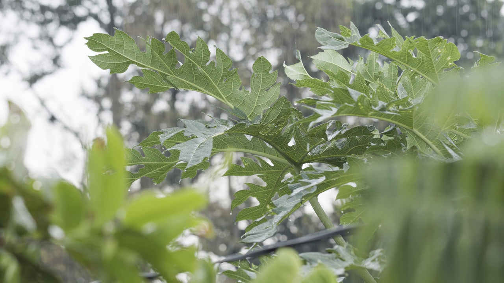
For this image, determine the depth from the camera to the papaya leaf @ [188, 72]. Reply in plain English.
Close to 1.63 meters.
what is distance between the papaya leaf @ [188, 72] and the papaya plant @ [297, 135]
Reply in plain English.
Just about 0.29 meters.
